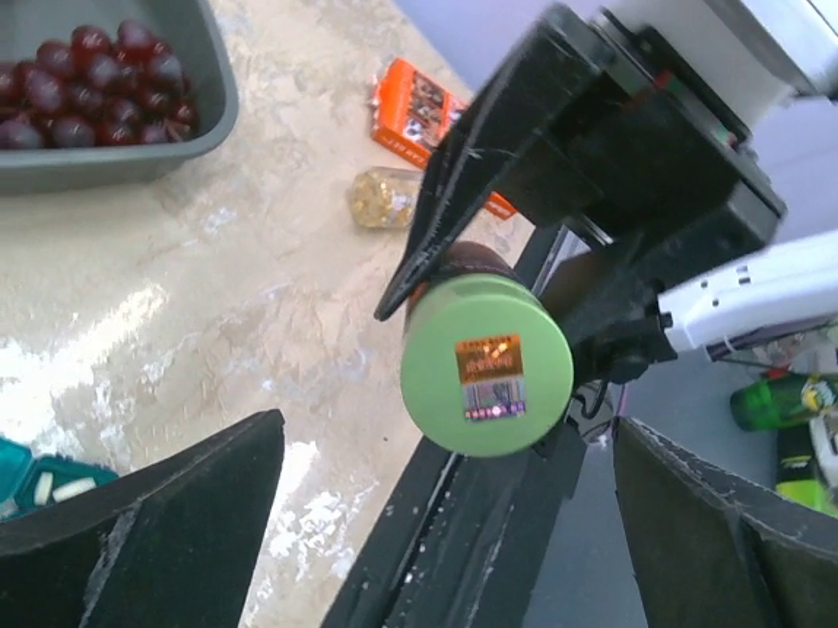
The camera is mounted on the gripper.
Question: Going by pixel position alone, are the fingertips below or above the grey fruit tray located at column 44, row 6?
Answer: Below.

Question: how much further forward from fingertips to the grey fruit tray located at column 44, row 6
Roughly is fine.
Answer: 33 cm.

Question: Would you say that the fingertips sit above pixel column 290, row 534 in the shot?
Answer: Yes.

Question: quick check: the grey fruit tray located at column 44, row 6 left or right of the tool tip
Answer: Left.

